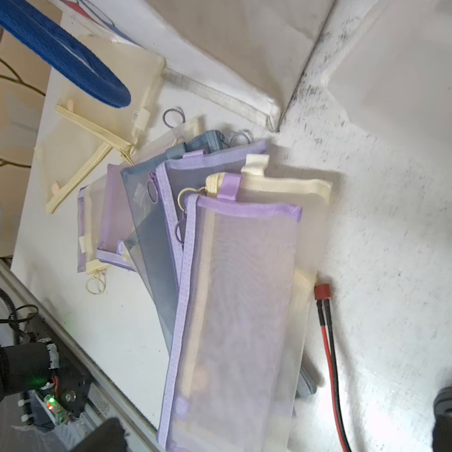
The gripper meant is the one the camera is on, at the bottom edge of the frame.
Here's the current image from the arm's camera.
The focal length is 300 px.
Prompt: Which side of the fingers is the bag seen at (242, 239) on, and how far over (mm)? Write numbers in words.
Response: left: thirty millimetres

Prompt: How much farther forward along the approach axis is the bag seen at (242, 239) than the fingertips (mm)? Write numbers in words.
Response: two hundred five millimetres

